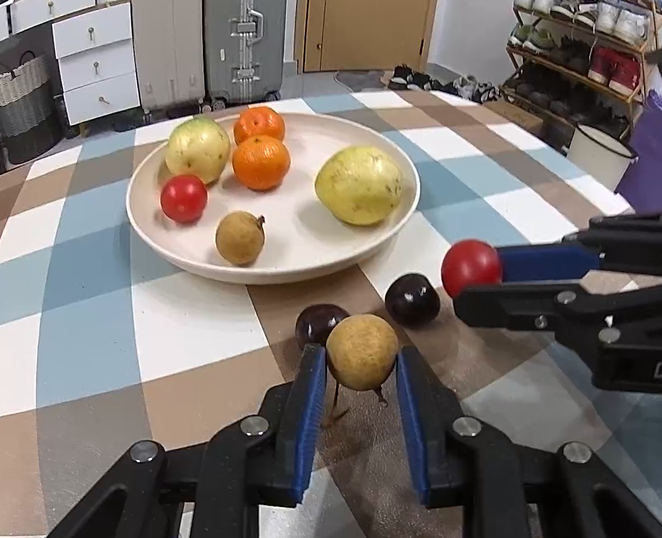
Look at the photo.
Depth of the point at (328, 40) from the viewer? 2.419 meters
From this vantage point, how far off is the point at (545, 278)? 0.169 meters
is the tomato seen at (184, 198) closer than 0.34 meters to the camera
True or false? true
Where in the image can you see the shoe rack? (581, 36)
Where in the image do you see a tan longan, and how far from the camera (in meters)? (363, 350), 0.117 meters
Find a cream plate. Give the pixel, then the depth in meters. (312, 269), 0.195 meters
